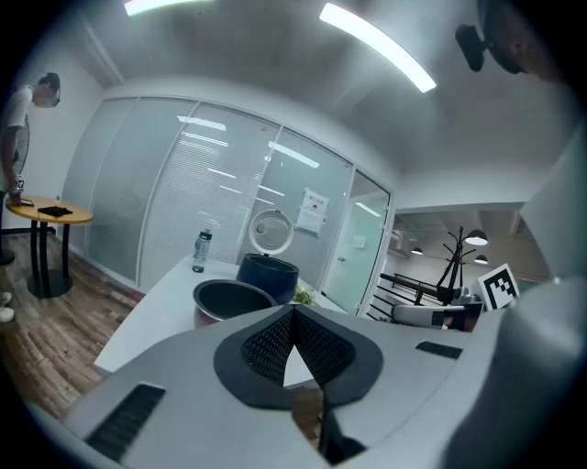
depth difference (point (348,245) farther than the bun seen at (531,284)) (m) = not found
pot position in the image = (228,297)
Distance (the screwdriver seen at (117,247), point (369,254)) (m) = not in view
